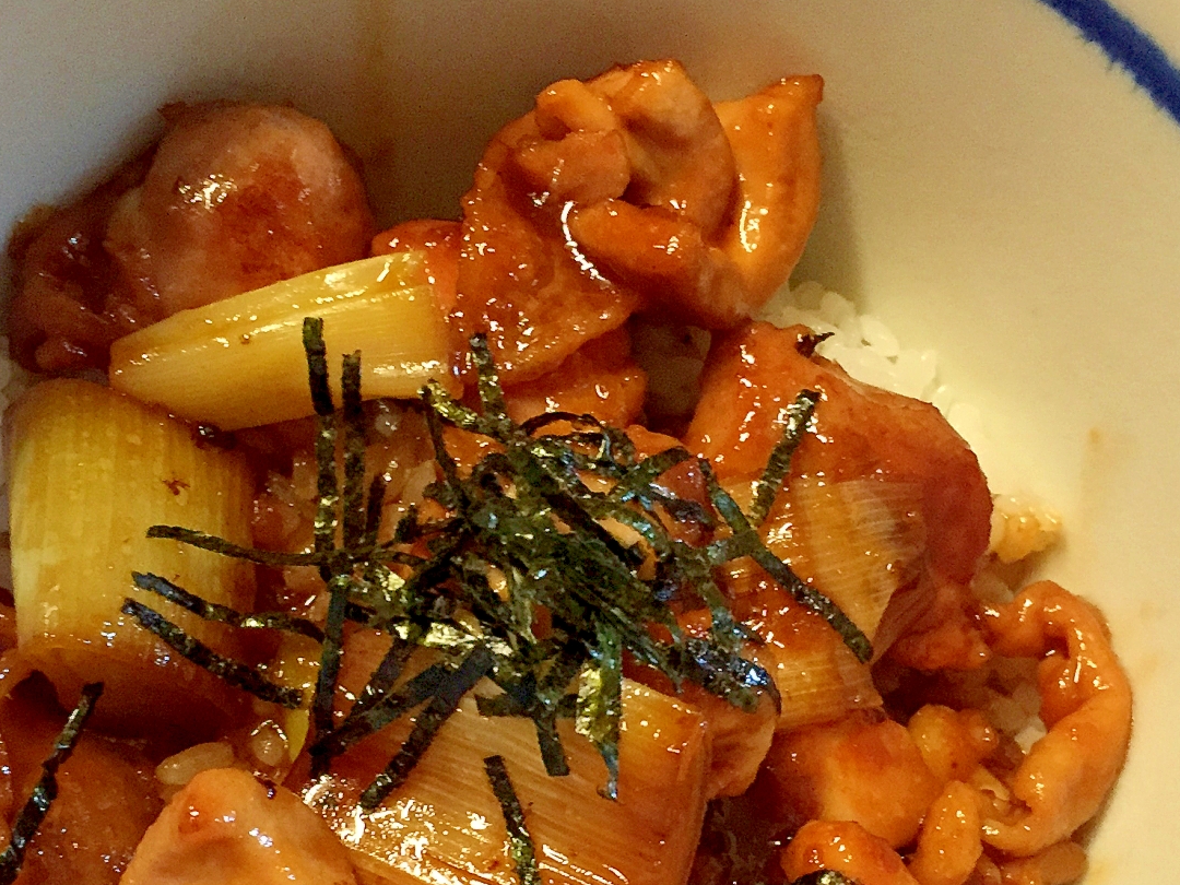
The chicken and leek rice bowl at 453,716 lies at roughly 6.9 in from the camera.
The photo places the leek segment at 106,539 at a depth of 7.4 in.
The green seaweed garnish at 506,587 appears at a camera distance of 7.1 in.
